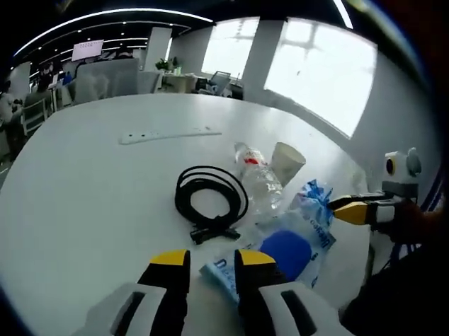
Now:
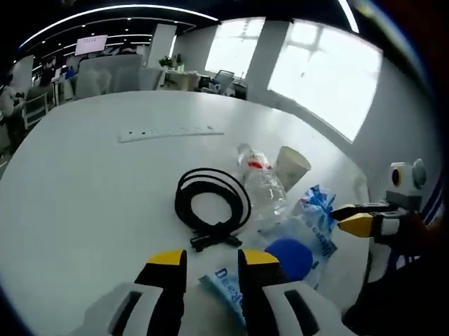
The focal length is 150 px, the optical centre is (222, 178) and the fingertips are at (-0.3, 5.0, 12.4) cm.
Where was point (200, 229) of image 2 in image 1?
[200, 223]
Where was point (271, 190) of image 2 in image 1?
[268, 184]
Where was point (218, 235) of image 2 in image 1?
[217, 228]
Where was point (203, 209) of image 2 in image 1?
[202, 204]
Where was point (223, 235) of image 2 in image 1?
[222, 228]
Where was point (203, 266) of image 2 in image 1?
[203, 257]
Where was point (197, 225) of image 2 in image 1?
[197, 219]
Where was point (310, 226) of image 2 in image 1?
[308, 219]
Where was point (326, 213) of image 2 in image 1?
[324, 206]
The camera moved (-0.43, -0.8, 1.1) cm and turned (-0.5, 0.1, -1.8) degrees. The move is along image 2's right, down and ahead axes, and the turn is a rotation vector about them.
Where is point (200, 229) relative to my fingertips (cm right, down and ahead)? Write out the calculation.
In image 1: (200, 223)
Lens distortion: small
With the camera's turn undone = (200, 223) rotated by (0.5, -0.1, 1.8) degrees = (198, 221)
Disparity in y = 221 - 229 = -8 px, too small to triangulate
Depth: about 18.5 cm
Right of the camera: about -2.8 cm
Down from the camera: about 6.6 cm
Offset = (right, down, depth) - fingertips = (-2.8, 6.6, 18.5) - (-0.3, 5.0, 12.4) = (-2.5, 1.6, 6.1) cm
Between the fingers? no
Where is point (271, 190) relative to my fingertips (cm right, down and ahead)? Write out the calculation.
In image 1: (268, 184)
Lens distortion: small
With the camera's turn undone = (268, 184) rotated by (0.5, -0.1, 1.8) degrees = (268, 184)
Disparity in y = 184 - 190 = -6 px, too small to triangulate
Depth: about 22.6 cm
Right of the camera: about 7.8 cm
Down from the camera: about 1.9 cm
Offset = (right, down, depth) - fingertips = (7.8, 1.9, 22.6) - (-0.3, 5.0, 12.4) = (8.1, -3.1, 10.2) cm
Between the fingers? no
